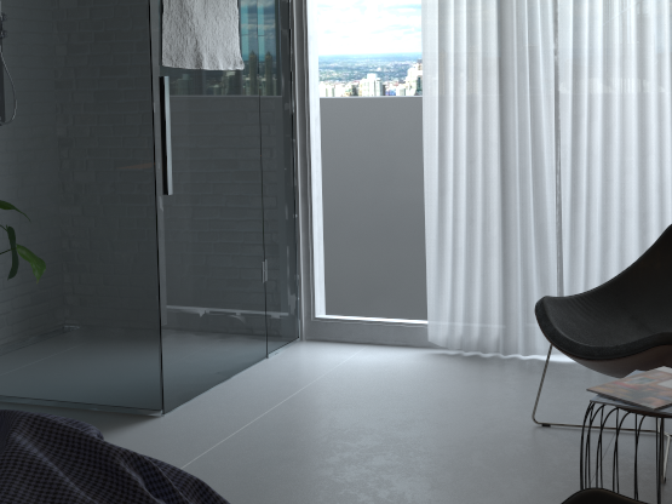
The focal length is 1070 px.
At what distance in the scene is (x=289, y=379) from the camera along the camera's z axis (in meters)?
4.57

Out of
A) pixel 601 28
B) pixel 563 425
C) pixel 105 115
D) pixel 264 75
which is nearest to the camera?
pixel 563 425

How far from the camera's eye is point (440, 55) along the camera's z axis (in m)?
4.61

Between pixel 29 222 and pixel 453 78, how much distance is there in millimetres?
1869

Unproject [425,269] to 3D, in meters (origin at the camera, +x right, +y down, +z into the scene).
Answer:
(0.42, 0.08, 5.00)

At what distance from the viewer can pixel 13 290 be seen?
4356mm

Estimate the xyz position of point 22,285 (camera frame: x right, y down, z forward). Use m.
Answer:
(-1.22, 0.12, 4.34)

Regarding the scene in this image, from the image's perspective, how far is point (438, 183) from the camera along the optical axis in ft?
15.5

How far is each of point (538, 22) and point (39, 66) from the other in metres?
2.05

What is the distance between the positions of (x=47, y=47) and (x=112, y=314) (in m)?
1.04

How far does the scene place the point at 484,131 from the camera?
4.63m

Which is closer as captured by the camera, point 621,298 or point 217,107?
point 621,298

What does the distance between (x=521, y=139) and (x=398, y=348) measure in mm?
1140

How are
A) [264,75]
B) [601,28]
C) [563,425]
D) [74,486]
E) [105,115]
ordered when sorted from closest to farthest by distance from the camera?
1. [74,486]
2. [563,425]
3. [105,115]
4. [601,28]
5. [264,75]

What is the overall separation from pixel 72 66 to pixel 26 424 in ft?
7.70

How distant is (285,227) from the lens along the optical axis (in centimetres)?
503

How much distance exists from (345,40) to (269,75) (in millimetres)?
425

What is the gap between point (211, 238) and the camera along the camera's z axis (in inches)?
174

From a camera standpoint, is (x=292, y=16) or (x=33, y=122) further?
(x=292, y=16)

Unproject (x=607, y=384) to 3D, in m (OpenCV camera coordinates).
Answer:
(0.70, 0.34, 2.75)

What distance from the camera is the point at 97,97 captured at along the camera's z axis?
4.07 m

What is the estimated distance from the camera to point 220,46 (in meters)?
4.39

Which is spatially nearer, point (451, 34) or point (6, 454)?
point (6, 454)
